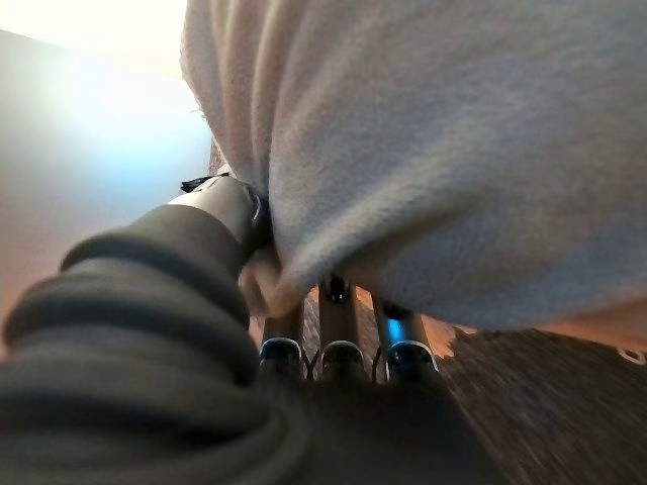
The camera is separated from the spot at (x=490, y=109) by 0.059 m.
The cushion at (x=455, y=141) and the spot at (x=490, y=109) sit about 0.008 m from each other.
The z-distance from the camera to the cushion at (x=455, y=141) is 0.062 m.
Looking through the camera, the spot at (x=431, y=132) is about 0.065 m away.
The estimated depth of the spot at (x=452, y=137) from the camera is 0.062 m.
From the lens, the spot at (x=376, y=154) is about 0.071 m away.
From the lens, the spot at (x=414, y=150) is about 0.067 m away.
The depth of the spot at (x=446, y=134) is 0.063 m.
